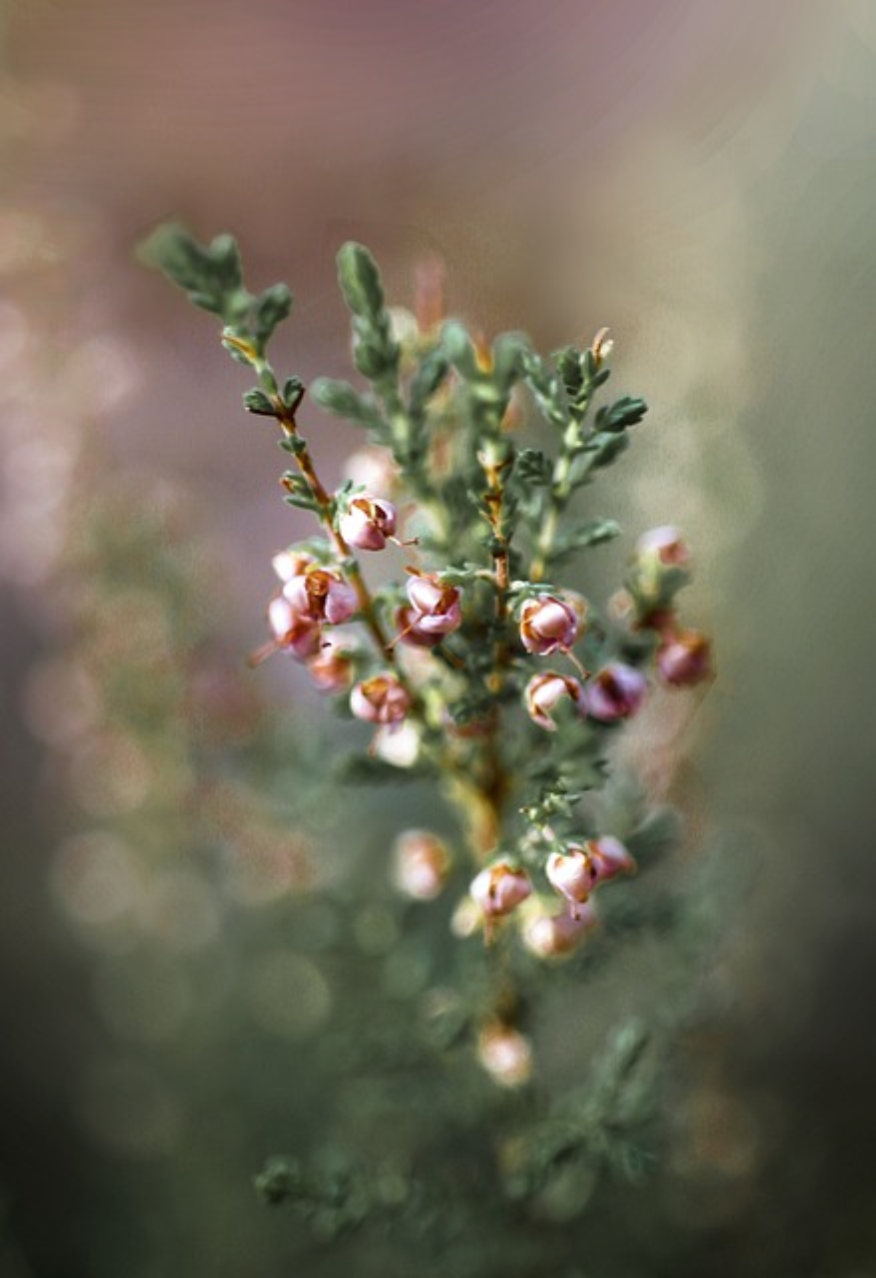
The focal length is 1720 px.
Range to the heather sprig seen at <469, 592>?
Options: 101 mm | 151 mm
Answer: 101 mm
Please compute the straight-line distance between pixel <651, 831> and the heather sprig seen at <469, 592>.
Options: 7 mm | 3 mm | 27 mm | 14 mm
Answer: 27 mm
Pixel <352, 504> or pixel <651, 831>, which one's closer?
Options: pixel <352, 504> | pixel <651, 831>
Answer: pixel <352, 504>
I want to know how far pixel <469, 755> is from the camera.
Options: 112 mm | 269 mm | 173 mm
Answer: 112 mm
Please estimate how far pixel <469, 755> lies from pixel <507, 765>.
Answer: 3 mm
